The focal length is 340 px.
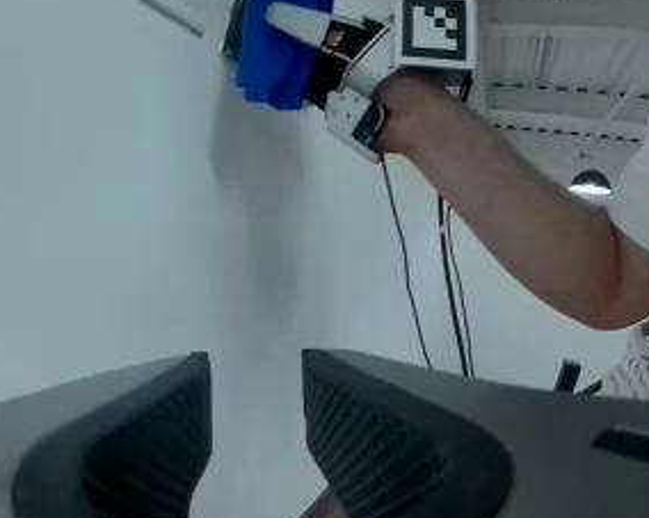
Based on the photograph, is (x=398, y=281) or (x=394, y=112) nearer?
(x=394, y=112)

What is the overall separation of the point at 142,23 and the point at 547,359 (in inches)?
90.30

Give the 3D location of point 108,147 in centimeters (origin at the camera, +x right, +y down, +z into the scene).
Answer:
(-19.3, -9.7, 25.9)

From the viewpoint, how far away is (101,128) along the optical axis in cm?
24.7

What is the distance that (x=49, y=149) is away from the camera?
212 mm

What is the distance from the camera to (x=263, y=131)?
0.447 meters

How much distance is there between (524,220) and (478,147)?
2.92 inches

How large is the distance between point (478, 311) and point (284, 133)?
1781 millimetres

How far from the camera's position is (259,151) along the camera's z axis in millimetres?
446

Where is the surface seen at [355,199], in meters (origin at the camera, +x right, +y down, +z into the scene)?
(0.068, -0.126, 0.746)

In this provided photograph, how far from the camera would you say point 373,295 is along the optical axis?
3.172ft

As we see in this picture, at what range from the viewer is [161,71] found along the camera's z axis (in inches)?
11.11

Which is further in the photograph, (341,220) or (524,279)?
(341,220)

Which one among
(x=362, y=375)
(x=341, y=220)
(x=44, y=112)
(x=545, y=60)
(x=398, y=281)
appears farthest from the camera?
(x=545, y=60)

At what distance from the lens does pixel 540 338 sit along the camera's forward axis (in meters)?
1.848

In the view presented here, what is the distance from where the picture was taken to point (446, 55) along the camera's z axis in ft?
0.835

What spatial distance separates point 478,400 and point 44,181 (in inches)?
12.11

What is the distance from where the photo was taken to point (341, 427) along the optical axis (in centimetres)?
10.4

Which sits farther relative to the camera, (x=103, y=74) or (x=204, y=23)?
(x=204, y=23)

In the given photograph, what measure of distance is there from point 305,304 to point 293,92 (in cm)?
41.1

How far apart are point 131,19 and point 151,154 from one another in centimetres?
13.7

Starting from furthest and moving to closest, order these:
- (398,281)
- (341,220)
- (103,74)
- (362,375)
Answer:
(398,281), (341,220), (103,74), (362,375)

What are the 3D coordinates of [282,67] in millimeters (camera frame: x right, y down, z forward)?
(-36, -188, 303)
